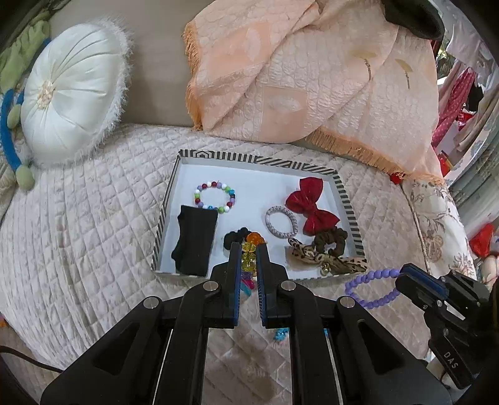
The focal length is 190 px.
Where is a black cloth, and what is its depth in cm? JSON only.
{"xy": [195, 240], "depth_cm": 23.9}
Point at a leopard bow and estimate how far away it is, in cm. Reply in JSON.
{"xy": [327, 260], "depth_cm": 27.7}
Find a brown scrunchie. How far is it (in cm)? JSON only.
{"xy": [331, 241], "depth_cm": 28.9}
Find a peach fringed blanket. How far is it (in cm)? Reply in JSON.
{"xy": [312, 78], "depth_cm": 32.7}
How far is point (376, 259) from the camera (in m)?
0.314
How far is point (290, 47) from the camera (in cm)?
30.2
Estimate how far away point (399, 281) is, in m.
0.115
